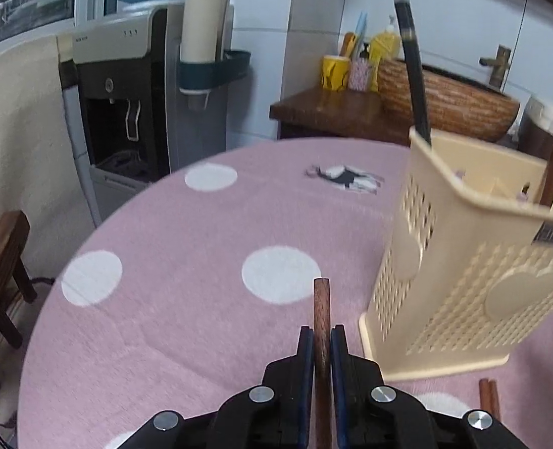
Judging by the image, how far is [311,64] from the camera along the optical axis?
826mm

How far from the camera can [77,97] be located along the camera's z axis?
0.66 meters

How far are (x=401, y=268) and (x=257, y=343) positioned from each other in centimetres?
11.9

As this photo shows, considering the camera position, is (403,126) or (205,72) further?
(403,126)

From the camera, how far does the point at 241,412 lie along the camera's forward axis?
0.07 metres

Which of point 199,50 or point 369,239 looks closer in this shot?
point 369,239

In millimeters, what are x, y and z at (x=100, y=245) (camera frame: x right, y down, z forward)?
(-189, 17, 291)

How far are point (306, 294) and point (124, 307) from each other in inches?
6.17

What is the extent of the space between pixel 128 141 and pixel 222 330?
79.7cm

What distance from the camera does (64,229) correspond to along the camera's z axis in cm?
77.4

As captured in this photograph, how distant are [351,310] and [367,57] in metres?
0.89

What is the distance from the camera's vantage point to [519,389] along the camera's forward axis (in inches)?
6.54

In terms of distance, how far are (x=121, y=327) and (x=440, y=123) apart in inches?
26.65

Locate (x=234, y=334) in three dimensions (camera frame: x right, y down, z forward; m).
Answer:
(-0.033, 0.081, 0.219)

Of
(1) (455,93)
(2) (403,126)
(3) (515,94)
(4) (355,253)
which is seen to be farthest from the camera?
(3) (515,94)

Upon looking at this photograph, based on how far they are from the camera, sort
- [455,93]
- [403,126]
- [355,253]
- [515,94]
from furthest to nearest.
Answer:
[515,94] → [403,126] → [455,93] → [355,253]

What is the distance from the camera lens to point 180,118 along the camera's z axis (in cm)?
66.8

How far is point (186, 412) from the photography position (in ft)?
0.55

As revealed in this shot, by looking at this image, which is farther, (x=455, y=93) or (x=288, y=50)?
(x=288, y=50)

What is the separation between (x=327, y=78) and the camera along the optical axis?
2.875ft

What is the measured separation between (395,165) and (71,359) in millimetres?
492

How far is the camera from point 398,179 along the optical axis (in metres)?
0.43

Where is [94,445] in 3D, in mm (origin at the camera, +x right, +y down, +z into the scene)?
(-129, 138, 139)
